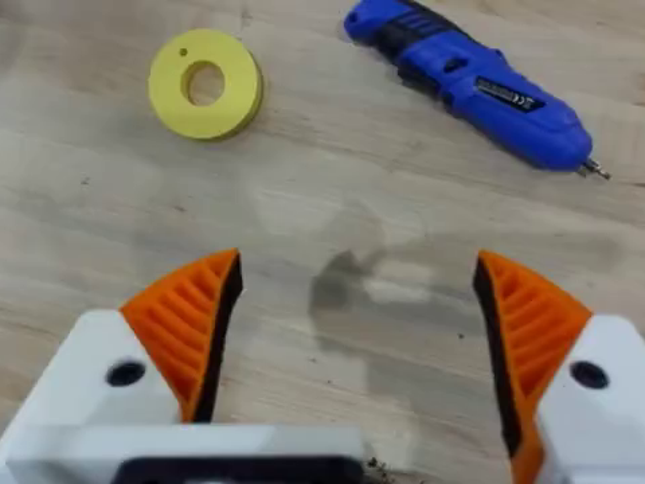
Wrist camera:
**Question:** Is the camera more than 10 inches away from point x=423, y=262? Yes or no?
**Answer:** Yes.

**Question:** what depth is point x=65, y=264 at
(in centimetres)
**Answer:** 42.9 centimetres from the camera.

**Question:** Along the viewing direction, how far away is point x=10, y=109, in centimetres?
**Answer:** Depth: 43.4 centimetres.

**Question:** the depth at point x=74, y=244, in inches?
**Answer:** Approximately 16.9 inches.

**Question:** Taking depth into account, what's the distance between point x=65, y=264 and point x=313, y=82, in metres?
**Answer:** Roughly 0.261 metres in a straight line.

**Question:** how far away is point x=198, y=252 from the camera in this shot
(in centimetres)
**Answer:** Around 41.6 centimetres.

